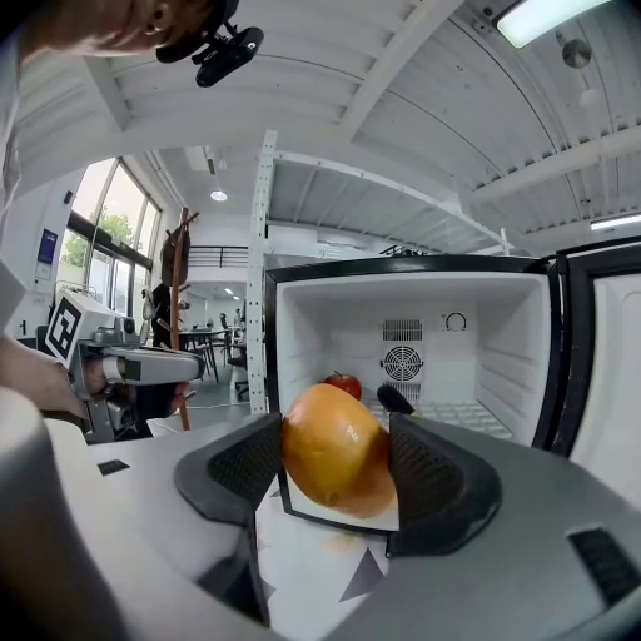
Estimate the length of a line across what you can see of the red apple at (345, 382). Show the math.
Real size ≈ 6.8 cm
Edge pixels: (330, 375), (361, 391)
Apparent size = sqrt((361 - 330)^2 + (391 - 375)^2) = 35 px
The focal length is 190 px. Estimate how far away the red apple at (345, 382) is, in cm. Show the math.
Distance from the camera = focal length * real size / apparent size = 190 * 6.8 / 35 = 36.9 cm
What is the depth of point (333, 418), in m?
0.088
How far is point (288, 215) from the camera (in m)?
1.136
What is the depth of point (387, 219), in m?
1.193
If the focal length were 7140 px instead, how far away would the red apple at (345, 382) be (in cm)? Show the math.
Distance from the camera = focal length * real size / apparent size = 7140 * 6.8 / 35 = 1387.2 cm
